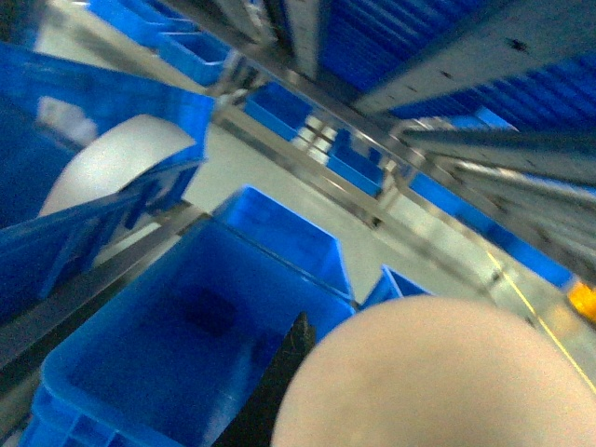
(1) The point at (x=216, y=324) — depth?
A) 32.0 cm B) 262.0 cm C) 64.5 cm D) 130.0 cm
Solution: C
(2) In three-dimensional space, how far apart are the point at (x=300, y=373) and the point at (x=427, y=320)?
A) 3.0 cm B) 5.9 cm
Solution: A
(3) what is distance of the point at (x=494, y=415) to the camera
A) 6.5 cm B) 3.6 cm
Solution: A
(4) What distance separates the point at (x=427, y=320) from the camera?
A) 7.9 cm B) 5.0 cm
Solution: A
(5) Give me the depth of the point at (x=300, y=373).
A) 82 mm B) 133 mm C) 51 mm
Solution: A
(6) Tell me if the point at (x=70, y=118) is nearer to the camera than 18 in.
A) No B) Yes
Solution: A
